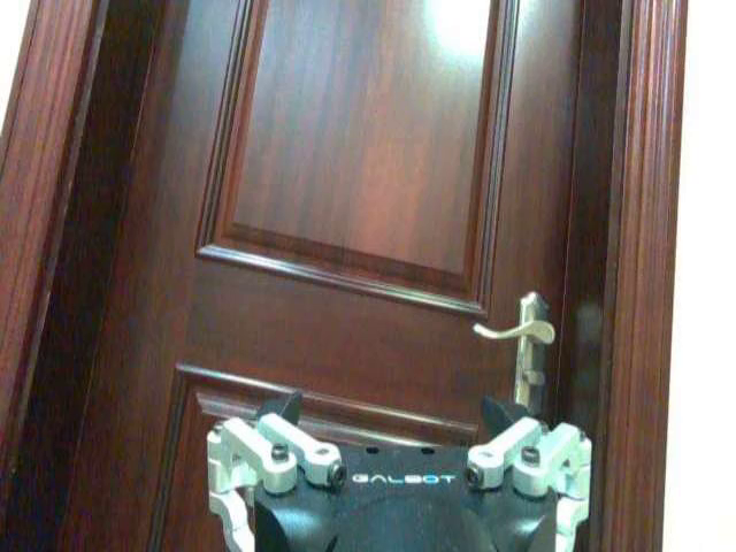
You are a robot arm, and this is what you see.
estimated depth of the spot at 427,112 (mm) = 588
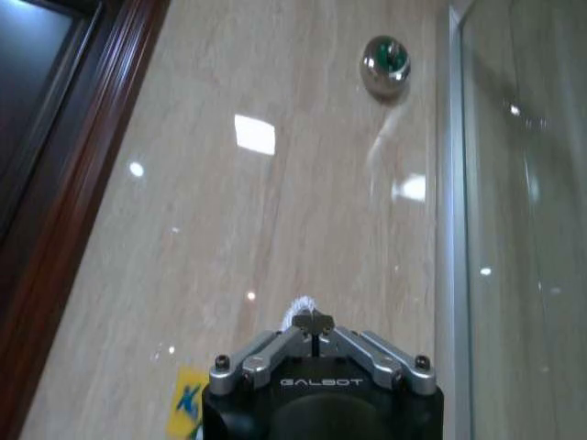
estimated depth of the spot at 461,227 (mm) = 423
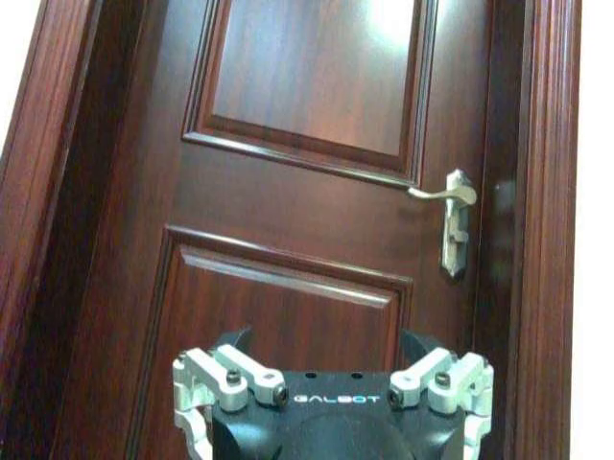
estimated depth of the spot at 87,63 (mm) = 473
